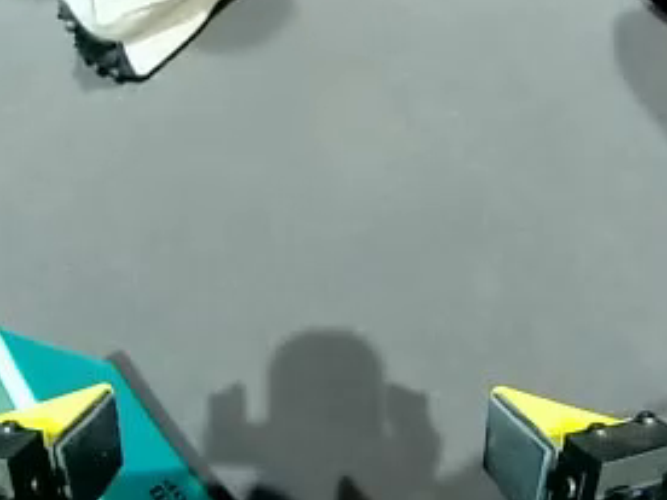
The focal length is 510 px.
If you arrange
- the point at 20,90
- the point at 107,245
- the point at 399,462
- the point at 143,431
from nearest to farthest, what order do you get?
the point at 143,431
the point at 399,462
the point at 107,245
the point at 20,90

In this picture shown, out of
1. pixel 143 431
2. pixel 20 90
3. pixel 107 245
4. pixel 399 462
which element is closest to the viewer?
pixel 143 431

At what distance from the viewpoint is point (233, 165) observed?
1.108ft

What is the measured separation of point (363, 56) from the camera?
37.4 cm

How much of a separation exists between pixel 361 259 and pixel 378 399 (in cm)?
8.9

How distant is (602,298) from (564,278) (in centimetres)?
3.5

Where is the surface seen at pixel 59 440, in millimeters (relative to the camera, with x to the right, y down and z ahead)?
(-50, 36, 80)

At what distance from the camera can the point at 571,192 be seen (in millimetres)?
353

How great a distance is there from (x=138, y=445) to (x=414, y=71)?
0.318 metres

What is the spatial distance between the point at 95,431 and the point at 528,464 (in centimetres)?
8.9

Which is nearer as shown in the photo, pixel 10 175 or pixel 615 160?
pixel 10 175

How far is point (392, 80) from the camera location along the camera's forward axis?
14.52 inches

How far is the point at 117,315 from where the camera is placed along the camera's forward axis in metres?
0.300

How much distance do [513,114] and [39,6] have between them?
0.423 meters

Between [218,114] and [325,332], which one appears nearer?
[325,332]

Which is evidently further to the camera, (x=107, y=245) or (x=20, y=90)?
(x=20, y=90)

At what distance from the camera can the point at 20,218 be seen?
31.2 cm

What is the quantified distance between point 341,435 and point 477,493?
0.309 feet

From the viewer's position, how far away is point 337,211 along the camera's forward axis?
33.3 centimetres

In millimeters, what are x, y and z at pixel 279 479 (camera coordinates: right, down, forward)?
(-31, 136, 280)

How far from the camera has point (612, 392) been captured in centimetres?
31.0

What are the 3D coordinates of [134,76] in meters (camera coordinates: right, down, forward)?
(-0.148, -0.127, 0.343)

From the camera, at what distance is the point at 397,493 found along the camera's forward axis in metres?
0.282
